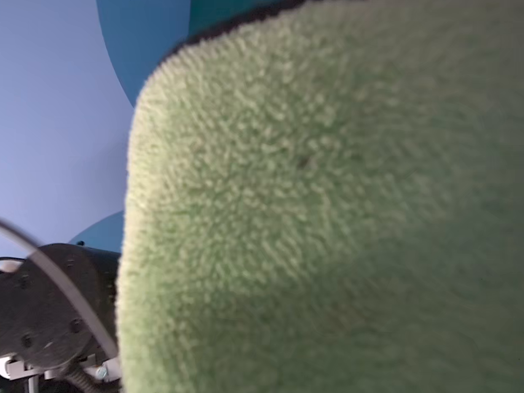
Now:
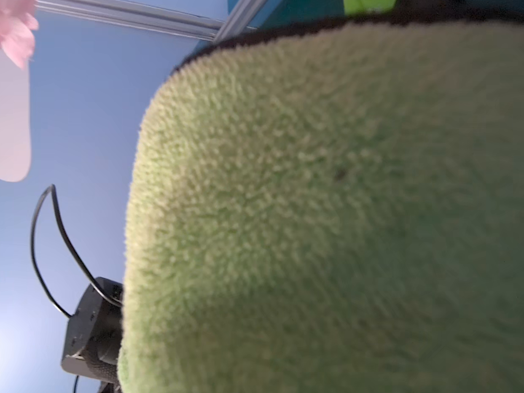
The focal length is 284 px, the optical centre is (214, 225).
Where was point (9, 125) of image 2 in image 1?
out of view
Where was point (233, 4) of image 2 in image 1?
out of view
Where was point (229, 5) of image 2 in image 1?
out of view
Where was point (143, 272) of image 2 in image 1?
moved
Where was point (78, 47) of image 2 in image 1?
out of view
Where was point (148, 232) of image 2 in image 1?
moved
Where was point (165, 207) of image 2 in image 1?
moved
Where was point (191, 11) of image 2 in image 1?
out of view
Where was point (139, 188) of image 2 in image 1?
moved
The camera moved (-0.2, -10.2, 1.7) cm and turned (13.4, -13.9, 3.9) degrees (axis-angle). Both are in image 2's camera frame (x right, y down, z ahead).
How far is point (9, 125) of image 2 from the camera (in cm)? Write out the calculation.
Same point in image 1: out of view, so can't triangulate
Depth: about 60.6 cm
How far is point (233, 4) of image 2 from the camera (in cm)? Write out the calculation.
Same point in image 1: out of view, so can't triangulate
Depth: about 63.0 cm
